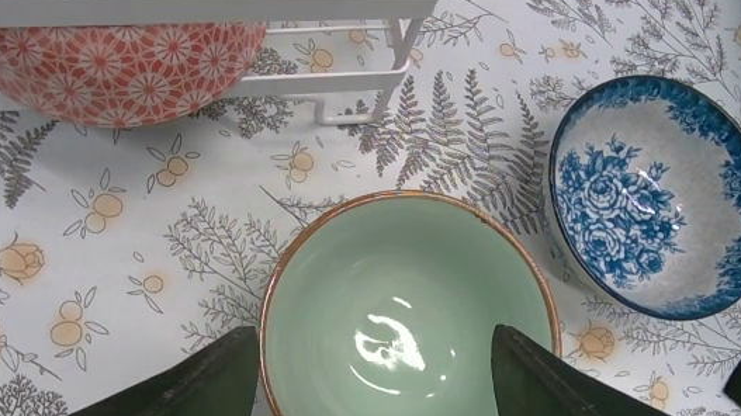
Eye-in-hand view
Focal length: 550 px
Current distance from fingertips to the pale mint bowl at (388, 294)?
Close to 4.1 in.
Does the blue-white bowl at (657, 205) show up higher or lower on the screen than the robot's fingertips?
The blue-white bowl at (657, 205) is higher in the picture.
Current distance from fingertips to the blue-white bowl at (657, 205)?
Close to 8.8 in.
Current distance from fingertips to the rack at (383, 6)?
Close to 4.6 in.
